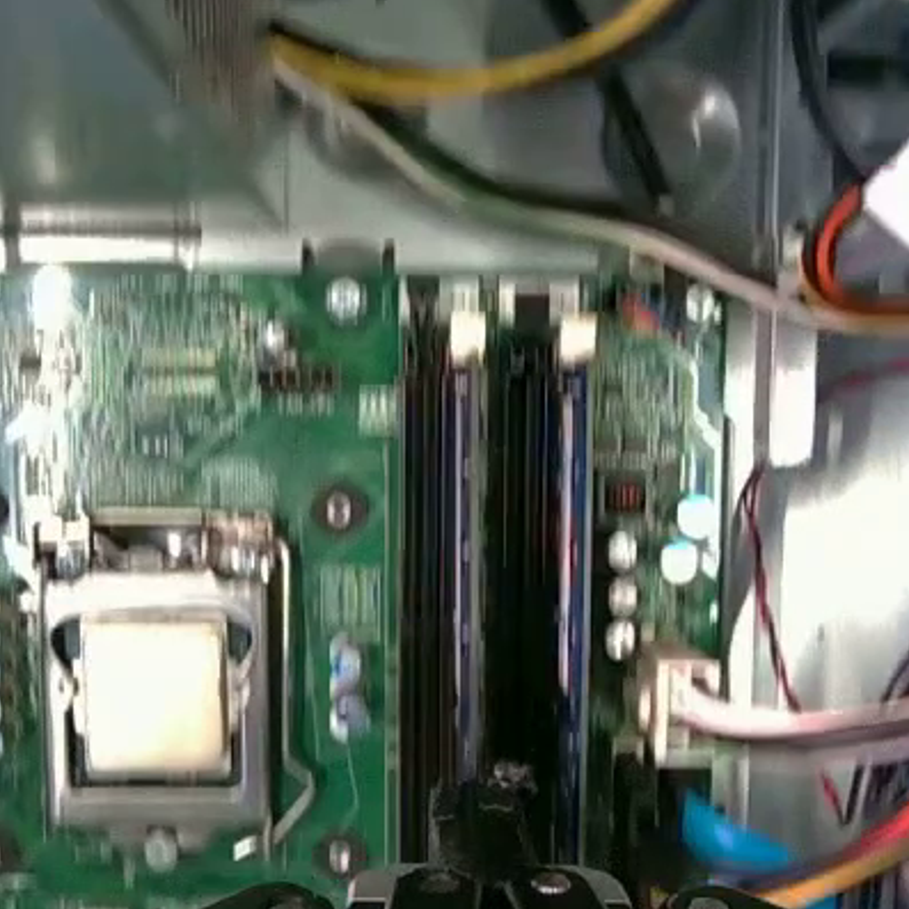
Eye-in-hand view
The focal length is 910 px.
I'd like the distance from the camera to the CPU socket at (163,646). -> 18.6 centimeters
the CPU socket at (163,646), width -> 4.6 centimeters
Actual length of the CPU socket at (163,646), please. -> 6.7 centimeters
